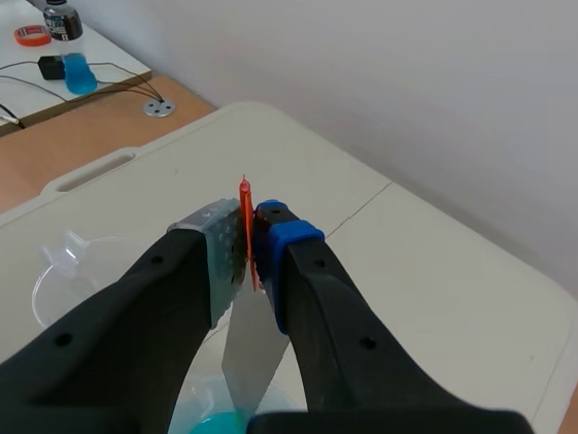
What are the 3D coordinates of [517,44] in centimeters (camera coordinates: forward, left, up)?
(47.8, -27.8, 20.9)

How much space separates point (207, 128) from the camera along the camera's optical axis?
22.67 inches

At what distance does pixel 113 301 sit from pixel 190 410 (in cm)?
23.5

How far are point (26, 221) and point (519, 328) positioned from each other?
538 mm

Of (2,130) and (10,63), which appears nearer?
(2,130)

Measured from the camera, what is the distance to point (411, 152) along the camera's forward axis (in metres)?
0.664

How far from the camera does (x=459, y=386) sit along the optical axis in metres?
0.367

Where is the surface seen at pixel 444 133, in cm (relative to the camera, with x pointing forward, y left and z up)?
(60.6, -23.6, 12.7)

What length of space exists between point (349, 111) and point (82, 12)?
3.148 ft

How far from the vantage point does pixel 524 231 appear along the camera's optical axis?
1.966 ft

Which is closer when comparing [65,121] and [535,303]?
[535,303]

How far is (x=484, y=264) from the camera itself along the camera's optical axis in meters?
0.461

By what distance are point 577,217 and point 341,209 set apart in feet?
1.072

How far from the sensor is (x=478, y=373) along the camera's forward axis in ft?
1.236

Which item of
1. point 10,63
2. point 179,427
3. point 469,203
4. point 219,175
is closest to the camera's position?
point 179,427

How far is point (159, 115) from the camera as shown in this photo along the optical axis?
3.062 ft

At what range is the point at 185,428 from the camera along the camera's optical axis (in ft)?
0.937

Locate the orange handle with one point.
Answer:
(245, 194)
